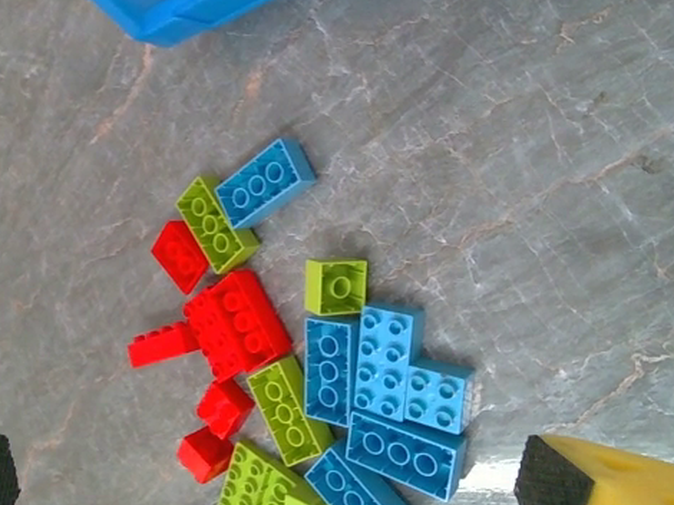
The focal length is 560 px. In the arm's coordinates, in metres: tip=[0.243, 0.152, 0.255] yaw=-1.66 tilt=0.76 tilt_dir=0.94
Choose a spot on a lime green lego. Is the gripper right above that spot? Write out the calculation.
Lime green lego: pixel (225, 246)
Spot straight below the gripper: (565, 285)
Error right in the image ≈ -0.212 m
Error up in the image ≈ 0.009 m
Image right, in the arm's axes = (cos(yaw), sin(yaw)) = (cos(-1.66), sin(-1.66)) = (-0.089, -0.996)
Image up, in the arm's axes = (-sin(yaw), cos(yaw)) = (0.996, -0.089)
Move = error right * image right + error up * image up = -0.212 * (-0.089, -0.996) + 0.009 * (0.996, -0.089) = (0.028, 0.210) m
Goal = tip + move = (0.243, 0.152) + (0.028, 0.210) = (0.271, 0.362) m
Distance to move = sqrt(0.028^2 + 0.210^2) = 0.212 m
Lined up (within 0.02 m)? 0.212 >= 0.02, so no
